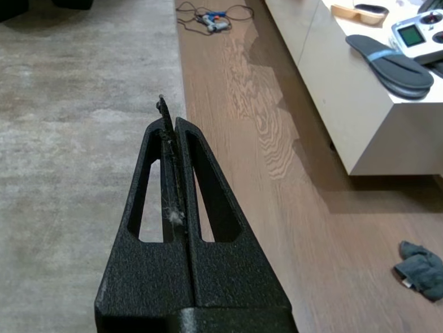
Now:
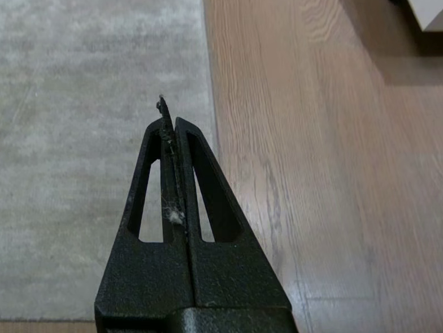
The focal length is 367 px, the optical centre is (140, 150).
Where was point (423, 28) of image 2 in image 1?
[348, 172]
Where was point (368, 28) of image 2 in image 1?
[314, 168]
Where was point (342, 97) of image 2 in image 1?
[297, 223]
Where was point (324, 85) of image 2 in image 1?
[283, 213]
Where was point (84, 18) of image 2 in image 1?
[100, 159]
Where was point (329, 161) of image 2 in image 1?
[288, 275]
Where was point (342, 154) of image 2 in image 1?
[299, 269]
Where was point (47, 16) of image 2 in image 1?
[71, 157]
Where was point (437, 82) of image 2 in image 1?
[369, 211]
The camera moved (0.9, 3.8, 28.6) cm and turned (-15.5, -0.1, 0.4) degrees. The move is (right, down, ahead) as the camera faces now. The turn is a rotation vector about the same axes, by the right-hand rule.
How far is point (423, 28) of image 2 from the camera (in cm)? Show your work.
In image 1: (348, 172)
Lens distortion: small
Without the rotation = (348, 172) rotated by (15.5, 0.1, -0.4) degrees = (353, 70)
Parallax in x = 353 - 423 = -70 px
Pixels from centre = 353 - 140 = 213 px
Depth = (focal length * move right - pixels from centre * move ahead) / parallax = (367 * 0.9 - 213 * 28.6) / (-70) = (330.3 - 6091.8) / (-70) = -5761.5 / (-70) = 82.3 cm
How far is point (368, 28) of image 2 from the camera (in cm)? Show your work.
In image 1: (314, 168)
Lens distortion: small
Without the rotation = (314, 168) rotated by (15.5, 0.1, -0.4) degrees = (319, 66)
Parallax in x = 319 - 368 = -49 px
Pixels from centre = 319 - 140 = 179 px
Depth = (focal length * move right - pixels from centre * move ahead) / parallax = (367 * 0.9 - 179 * 28.6) / (-49) = (330.3 - 5119.4) / (-49) = -4789.1 / (-49) = 97.7 cm
